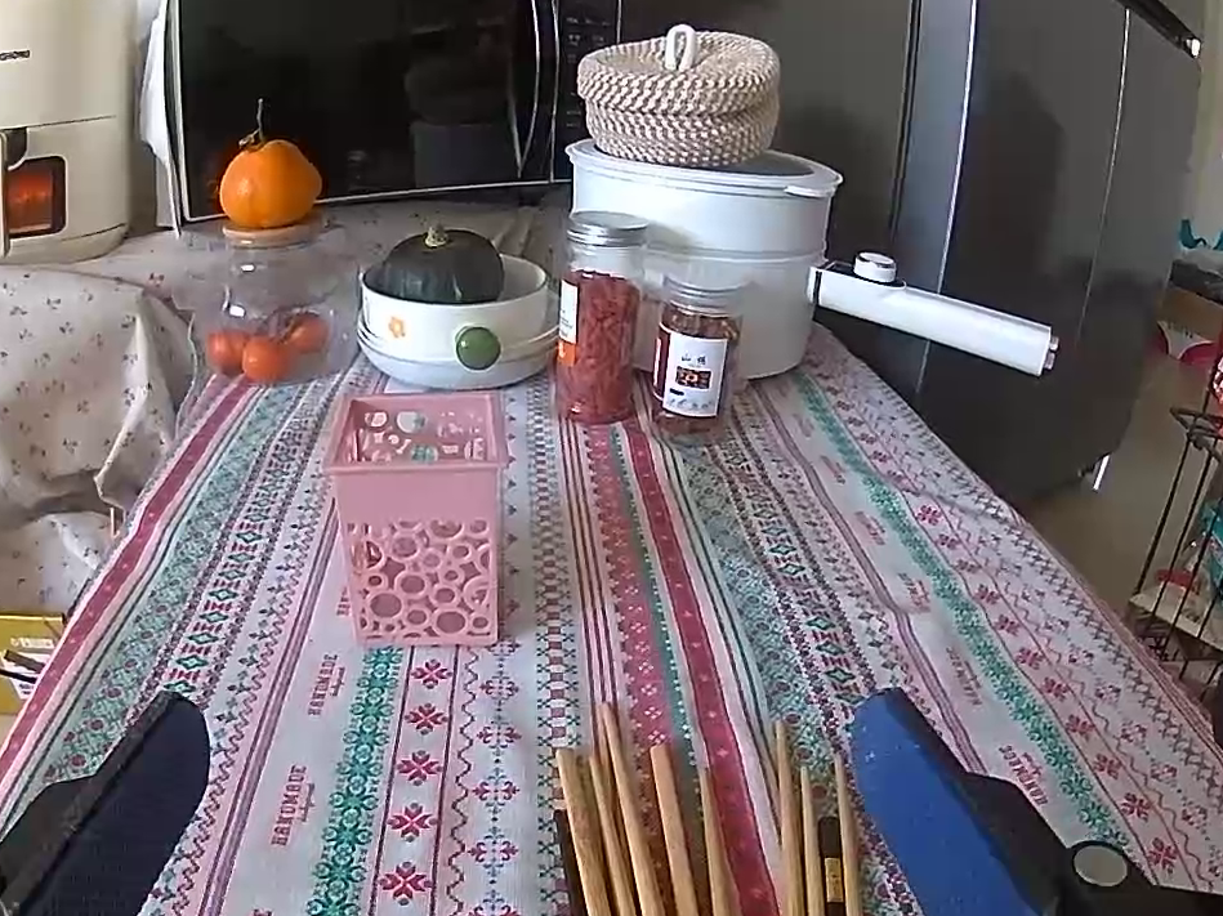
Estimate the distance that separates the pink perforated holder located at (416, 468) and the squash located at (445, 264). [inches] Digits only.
13.1

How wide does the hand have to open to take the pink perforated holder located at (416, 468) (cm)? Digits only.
7.3

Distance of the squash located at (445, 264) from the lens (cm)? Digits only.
62.1

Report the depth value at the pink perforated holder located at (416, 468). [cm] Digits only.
33.4

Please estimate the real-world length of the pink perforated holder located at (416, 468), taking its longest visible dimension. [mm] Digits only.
124

